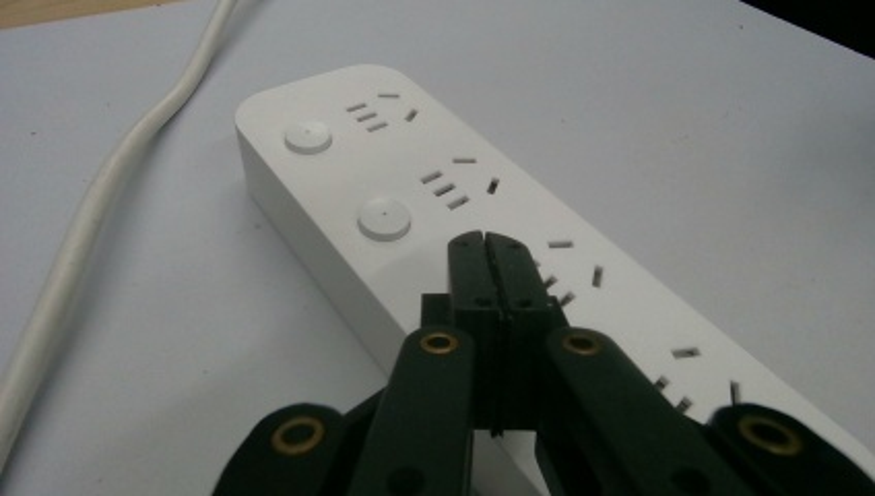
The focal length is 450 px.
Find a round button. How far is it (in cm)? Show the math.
Pixel: (384, 213)
Edges: (358, 220), (409, 220)
Size in pixels = 409 − 358 = 51 px
True size ≈ 1.4 cm
Distance from the camera = focal length × true size / size in pixels = 450 × 1.4 / 51 = 12.4 cm
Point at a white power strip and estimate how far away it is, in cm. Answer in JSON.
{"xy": [378, 178], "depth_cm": 13.4}
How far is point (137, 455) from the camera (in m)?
0.108
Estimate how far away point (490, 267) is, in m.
0.090
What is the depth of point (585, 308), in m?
0.114
